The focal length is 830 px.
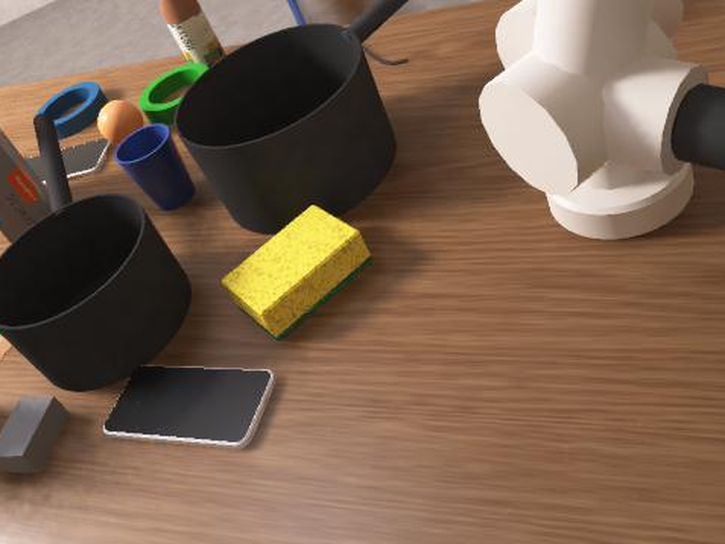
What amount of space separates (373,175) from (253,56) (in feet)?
0.67

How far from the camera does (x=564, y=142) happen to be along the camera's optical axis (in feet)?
1.61

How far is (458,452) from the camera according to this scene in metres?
0.58

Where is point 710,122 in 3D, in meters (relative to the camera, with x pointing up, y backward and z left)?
(0.084, -0.467, -0.195)

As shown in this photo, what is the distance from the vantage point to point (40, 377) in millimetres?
793

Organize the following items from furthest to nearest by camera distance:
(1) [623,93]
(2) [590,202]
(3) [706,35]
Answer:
(3) [706,35]
(2) [590,202]
(1) [623,93]

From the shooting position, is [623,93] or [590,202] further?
[590,202]

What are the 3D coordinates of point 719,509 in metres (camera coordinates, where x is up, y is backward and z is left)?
(-0.137, -0.490, -0.207)

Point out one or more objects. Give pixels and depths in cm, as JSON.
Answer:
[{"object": "cup", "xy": [157, 167], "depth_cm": 86.9}, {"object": "sponge", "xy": [297, 271], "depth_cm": 70.7}]

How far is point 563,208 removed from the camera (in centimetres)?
66.3

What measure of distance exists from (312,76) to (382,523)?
518mm

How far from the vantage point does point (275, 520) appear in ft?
1.93

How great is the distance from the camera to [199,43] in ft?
3.56

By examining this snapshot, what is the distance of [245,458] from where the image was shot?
638mm

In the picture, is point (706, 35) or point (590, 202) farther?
point (706, 35)

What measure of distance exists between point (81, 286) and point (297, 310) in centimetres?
28.4

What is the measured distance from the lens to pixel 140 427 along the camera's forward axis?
0.69 m

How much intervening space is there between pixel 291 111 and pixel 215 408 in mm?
393
